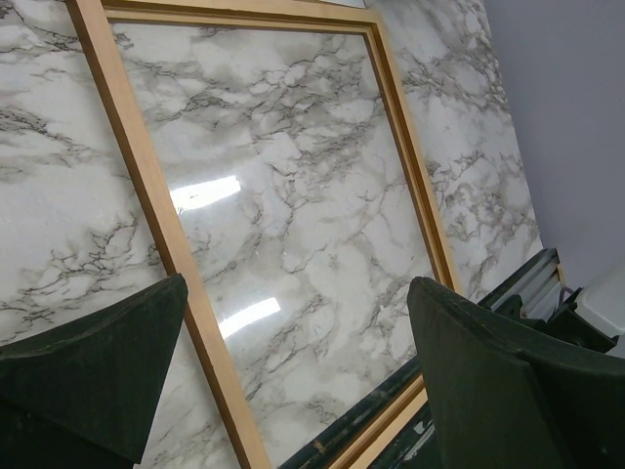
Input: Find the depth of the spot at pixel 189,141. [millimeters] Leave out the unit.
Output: 299
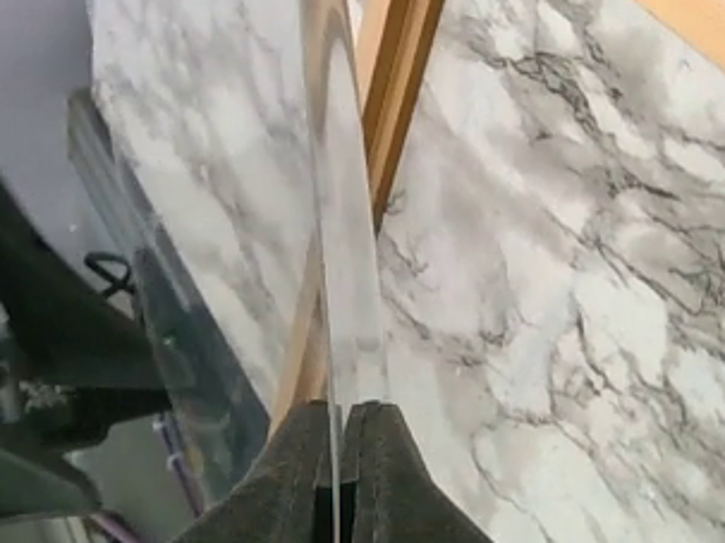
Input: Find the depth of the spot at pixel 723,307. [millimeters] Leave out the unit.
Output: 258
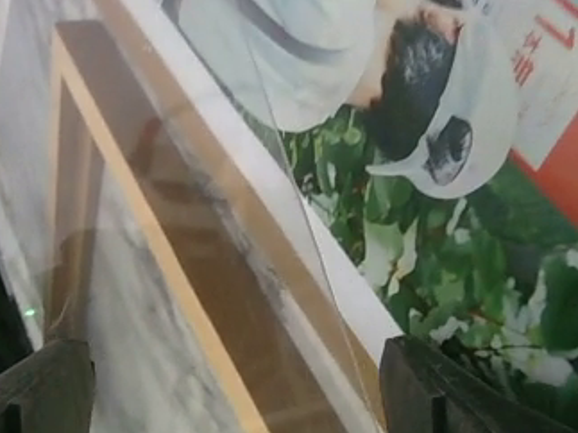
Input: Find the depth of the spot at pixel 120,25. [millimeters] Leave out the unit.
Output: 261
